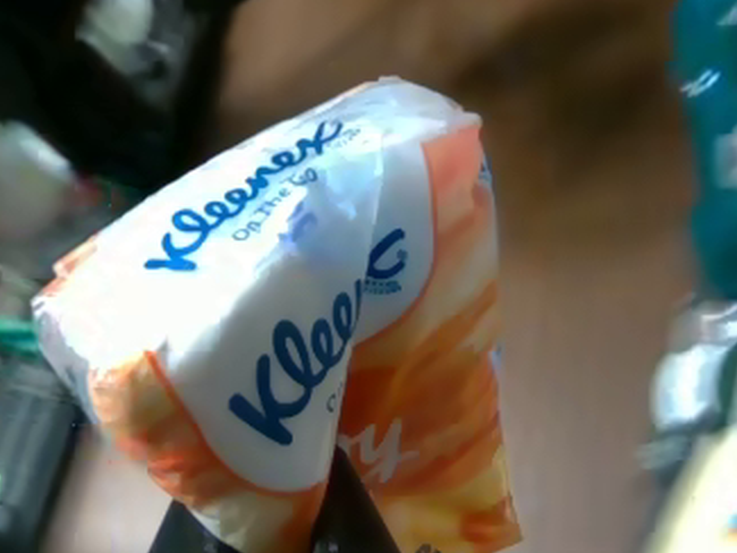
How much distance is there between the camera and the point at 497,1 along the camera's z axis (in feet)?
1.40

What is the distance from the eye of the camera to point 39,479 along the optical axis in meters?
0.35

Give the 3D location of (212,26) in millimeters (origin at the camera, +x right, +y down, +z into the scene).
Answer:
(-111, -178, 504)

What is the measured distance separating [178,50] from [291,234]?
0.45m

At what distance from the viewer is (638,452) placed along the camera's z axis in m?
0.27

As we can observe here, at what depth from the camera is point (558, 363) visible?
0.980 ft

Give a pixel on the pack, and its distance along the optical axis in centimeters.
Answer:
[302,322], 7.3 centimeters

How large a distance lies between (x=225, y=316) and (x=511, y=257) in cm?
27.6

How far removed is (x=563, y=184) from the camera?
13.54 inches

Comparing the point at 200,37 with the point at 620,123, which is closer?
the point at 620,123

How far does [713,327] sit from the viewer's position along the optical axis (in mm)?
266

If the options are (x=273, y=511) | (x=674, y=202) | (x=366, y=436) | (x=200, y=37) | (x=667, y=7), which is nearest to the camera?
(x=273, y=511)

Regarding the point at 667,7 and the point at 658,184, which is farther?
the point at 667,7

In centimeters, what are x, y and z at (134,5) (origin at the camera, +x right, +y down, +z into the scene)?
(-15.7, -18.3, 47.3)

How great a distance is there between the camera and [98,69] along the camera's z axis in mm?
396

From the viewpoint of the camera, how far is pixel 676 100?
348mm

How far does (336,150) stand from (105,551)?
0.30 metres
